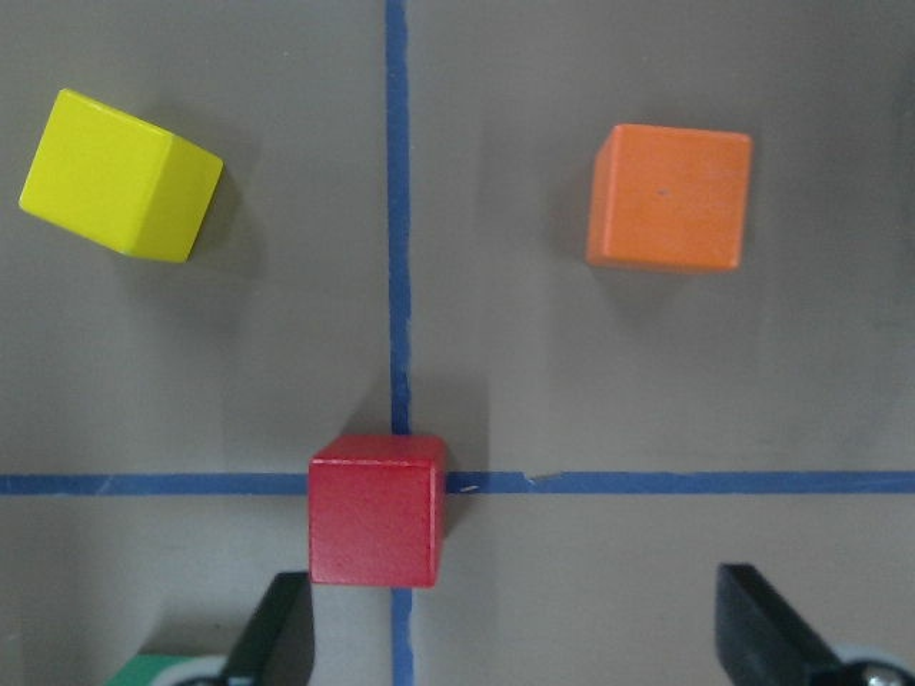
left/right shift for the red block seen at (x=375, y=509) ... left 44 mm
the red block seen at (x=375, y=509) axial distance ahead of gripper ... 88 mm
